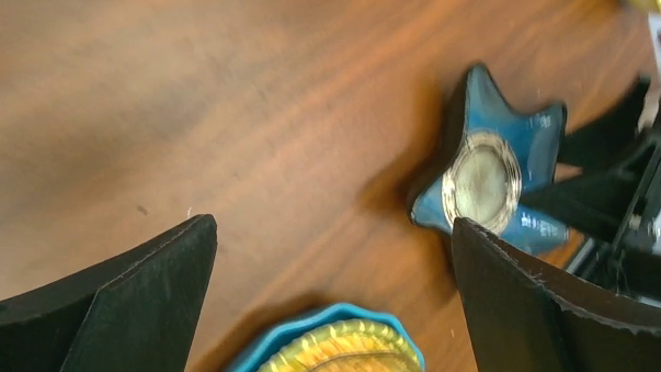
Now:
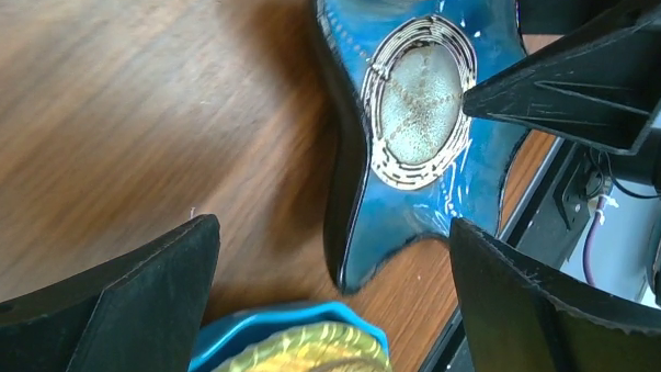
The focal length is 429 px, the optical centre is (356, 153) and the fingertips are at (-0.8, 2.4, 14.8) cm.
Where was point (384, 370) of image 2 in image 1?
[414, 366]
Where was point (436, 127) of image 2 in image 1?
[483, 207]
